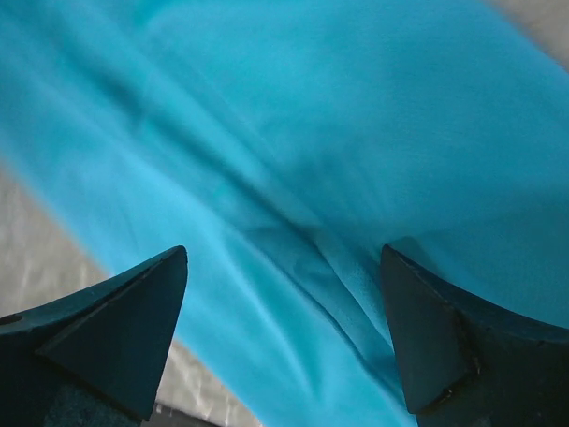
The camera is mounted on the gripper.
How far into the scene is the surface at x=438, y=266, counting from the camera (centimeters)? Tell me briefly.
Depth: 13.7 cm.
Is the surface at x=280, y=120 nearer to the camera than the surface at x=155, y=95, or the other way round? Tell me briefly.
The surface at x=280, y=120, by the look of it.
In terms of distance to the camera, which is greater: the surface at x=301, y=281 or the surface at x=334, y=58? Answer in a sentence.
The surface at x=301, y=281 sits farther back.
What's the distance to the surface at x=267, y=234 from the camera position (centimeters)? Tell me briefly.
17.2 cm.
Camera distance of the surface at x=56, y=416 (centimeters)? Tell me briefly.
Looks like 7.4 cm.
